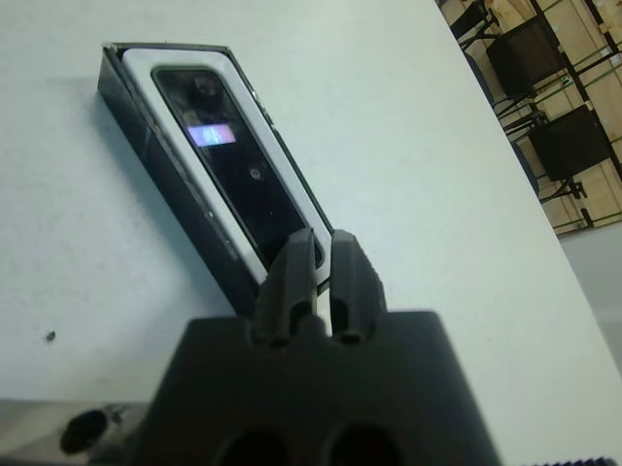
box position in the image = (143,125)
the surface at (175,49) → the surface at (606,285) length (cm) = 288.7
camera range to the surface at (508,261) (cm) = 33.2
